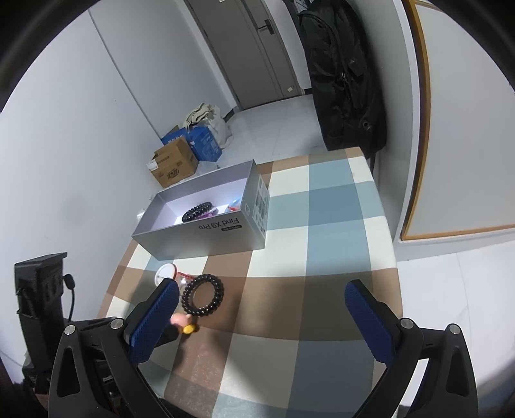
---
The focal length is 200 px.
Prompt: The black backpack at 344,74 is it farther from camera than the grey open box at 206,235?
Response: yes

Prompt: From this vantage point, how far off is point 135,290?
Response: 0.254 m

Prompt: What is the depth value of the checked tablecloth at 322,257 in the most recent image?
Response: 0.191 m

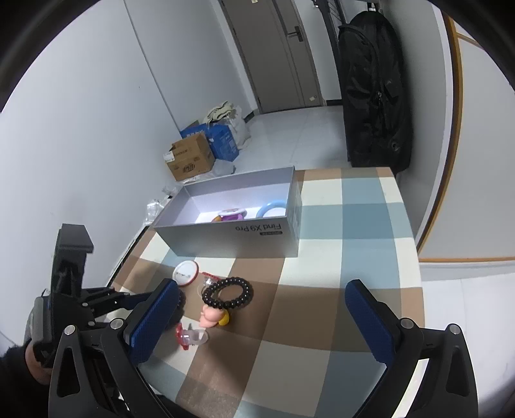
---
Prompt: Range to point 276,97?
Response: 2.166 m

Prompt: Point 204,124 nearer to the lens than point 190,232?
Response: no

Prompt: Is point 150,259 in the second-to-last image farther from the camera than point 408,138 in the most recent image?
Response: no

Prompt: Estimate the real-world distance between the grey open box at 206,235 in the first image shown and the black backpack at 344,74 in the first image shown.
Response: 0.393 m

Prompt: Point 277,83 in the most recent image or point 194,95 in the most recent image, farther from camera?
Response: point 277,83 in the most recent image

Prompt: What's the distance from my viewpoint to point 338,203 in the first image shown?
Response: 0.228 m

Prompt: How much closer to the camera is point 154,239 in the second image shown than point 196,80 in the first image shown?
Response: 1.290 m

